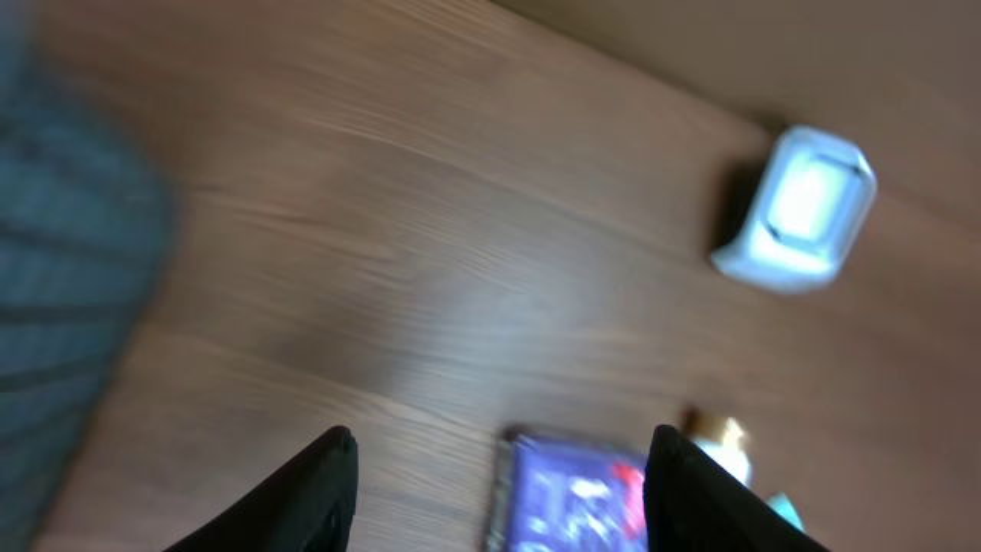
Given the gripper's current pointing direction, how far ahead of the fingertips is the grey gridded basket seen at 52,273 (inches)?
5.6 in
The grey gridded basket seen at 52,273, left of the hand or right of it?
left
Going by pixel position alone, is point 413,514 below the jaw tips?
yes
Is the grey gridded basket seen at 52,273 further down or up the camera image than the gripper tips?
up
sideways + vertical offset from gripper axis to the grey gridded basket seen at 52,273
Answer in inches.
left by 8.3 in; down by 1.2 in
